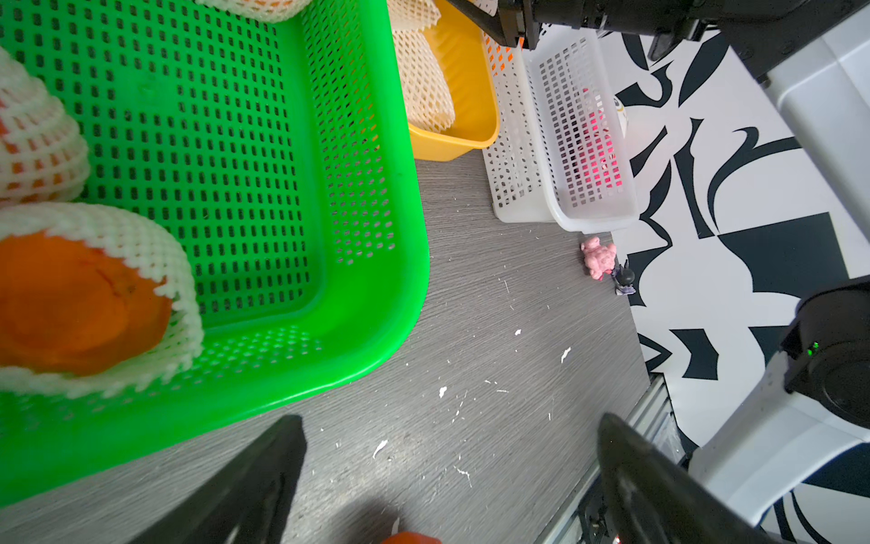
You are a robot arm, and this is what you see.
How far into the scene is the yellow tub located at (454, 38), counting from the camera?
around 14.2 inches
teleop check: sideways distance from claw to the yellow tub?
0.5 inches to the right
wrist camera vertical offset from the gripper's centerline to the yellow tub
5.8 inches up
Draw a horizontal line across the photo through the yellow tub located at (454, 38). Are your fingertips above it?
no
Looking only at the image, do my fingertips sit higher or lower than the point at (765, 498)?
higher
